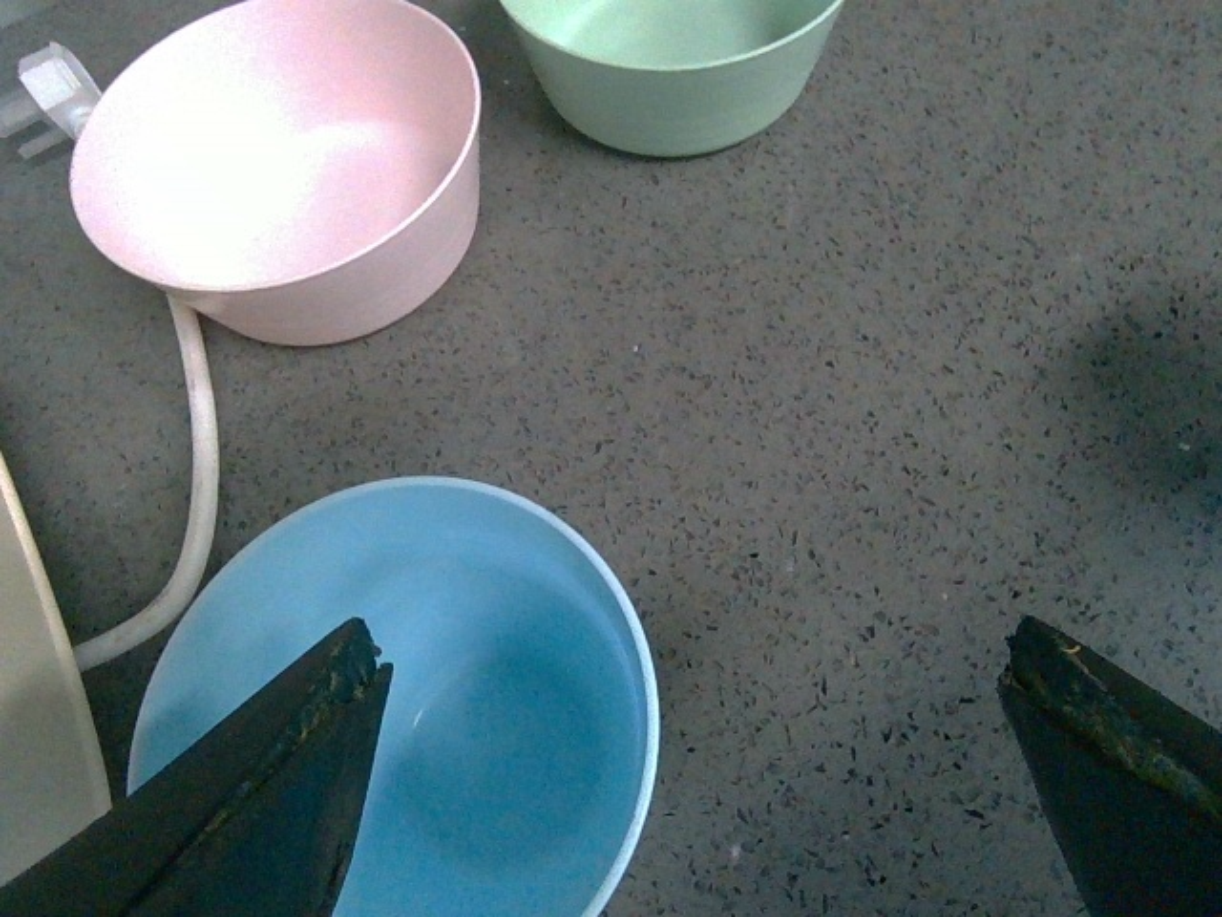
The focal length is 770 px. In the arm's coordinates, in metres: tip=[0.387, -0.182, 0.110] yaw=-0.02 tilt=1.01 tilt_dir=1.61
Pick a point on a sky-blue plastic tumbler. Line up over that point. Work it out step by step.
Sky-blue plastic tumbler: at (499, 747)
Going straight down, the gripper lands at: (673, 739)
Offset right in the picture ≈ -0.043 m
Offset up in the picture ≈ -0.003 m
Picture right, in the arm's axes = (cos(yaw), sin(yaw)) = (cos(-0.02), sin(-0.02)) = (1.000, -0.020)
Picture up, in the arm's axes = (-sin(yaw), cos(yaw)) = (0.020, 1.000)
Move = offset right · picture right + offset up · picture up = -0.043 · (1.000, -0.020) + (-0.003) · (0.020, 1.000) = (-0.043, -0.002) m
Goal = tip + move = (0.387, -0.182) + (-0.043, -0.002) = (0.344, -0.184) m
Distance to move = √((-0.043)² + (-0.002)²) = 0.043 m
Lined up to begin with (within 0.02 m)? 0.043 ≥ 0.02, so no
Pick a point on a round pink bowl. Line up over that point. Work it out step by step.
Round pink bowl: at (289, 161)
Going straight down, the gripper lands at: (673, 739)
Offset right in the picture ≈ -0.132 m
Offset up in the picture ≈ 0.190 m
Picture right, in the arm's axes = (cos(yaw), sin(yaw)) = (cos(-0.02), sin(-0.02)) = (1.000, -0.020)
Picture up, in the arm's axes = (-sin(yaw), cos(yaw)) = (0.020, 1.000)
Move = offset right · picture right + offset up · picture up = -0.132 · (1.000, -0.020) + 0.190 · (0.020, 1.000) = (-0.128, 0.193) m
Goal = tip + move = (0.387, -0.182) + (-0.128, 0.193) = (0.259, 0.011) m
Distance to move = √((-0.128)² + 0.193²) = 0.232 m
Lined up to begin with (within 0.02 m)? 0.232 ≥ 0.02, so no
